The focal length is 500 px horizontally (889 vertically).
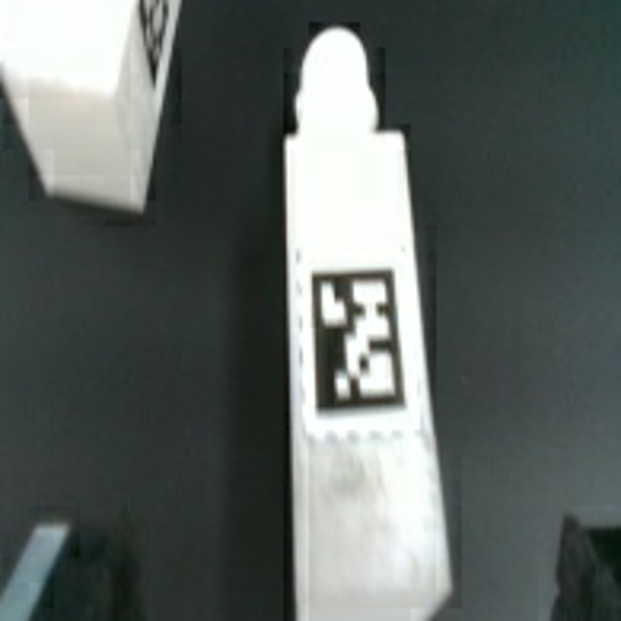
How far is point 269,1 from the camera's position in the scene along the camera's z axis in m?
0.188

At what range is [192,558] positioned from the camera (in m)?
0.133

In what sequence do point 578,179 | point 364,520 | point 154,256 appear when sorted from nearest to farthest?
point 364,520 < point 154,256 < point 578,179

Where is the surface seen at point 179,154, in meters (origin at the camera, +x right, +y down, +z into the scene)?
(-0.043, -0.029, 0.166)

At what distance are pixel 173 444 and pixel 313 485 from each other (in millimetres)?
49

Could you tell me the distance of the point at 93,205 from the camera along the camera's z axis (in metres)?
0.158

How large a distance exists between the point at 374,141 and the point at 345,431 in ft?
0.160

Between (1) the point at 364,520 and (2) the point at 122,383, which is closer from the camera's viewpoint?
(1) the point at 364,520

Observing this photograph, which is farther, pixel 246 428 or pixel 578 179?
pixel 578 179

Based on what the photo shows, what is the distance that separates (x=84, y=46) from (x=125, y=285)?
1.56 inches

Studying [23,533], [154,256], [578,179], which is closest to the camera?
[23,533]

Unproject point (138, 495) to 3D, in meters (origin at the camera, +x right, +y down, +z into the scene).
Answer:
(-0.046, 0.028, 0.136)

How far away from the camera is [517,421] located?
0.500ft

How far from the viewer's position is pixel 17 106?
140 mm

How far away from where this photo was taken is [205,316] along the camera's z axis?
152mm

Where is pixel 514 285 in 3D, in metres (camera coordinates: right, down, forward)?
(0.067, -0.005, 0.166)

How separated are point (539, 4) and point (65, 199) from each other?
0.182 m

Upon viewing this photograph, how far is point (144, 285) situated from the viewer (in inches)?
6.02

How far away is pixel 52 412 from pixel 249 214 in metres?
0.065

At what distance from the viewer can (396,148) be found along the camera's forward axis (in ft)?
0.451

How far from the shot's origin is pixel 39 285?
0.493 feet

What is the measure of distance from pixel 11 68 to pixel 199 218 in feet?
0.180
